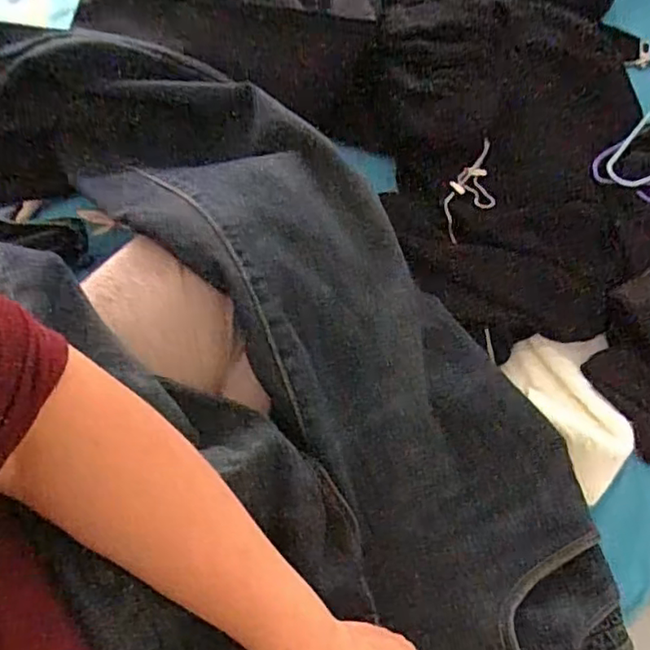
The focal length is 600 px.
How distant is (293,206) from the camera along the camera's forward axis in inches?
20.78

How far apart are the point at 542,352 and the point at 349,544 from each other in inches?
10.02

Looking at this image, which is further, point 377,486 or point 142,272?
point 142,272

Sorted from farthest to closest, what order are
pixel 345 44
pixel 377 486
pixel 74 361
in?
pixel 345 44 > pixel 377 486 > pixel 74 361

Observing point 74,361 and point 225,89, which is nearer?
point 74,361

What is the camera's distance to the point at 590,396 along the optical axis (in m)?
0.512

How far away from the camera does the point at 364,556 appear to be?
0.428 metres

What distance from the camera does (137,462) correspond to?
0.300 meters

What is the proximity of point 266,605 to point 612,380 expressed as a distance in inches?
14.43

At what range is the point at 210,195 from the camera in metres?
0.533

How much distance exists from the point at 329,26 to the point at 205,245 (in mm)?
355

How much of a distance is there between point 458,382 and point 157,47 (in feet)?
1.529

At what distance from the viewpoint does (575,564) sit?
0.430 meters

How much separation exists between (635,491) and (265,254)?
1.220ft

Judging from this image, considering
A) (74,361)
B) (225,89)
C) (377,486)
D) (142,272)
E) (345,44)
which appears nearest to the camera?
(74,361)

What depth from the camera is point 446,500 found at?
1.493 ft

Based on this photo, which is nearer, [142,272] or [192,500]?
[192,500]

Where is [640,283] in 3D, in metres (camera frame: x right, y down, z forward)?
(0.296, -0.036, 0.539)

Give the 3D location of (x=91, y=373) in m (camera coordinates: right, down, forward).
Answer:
(-0.116, 0.027, 0.314)

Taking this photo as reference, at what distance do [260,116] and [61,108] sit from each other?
22.0 cm

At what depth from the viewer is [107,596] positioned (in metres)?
0.310

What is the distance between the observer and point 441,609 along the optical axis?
0.419m

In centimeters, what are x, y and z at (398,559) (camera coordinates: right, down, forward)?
(5.7, 18.0, 43.3)
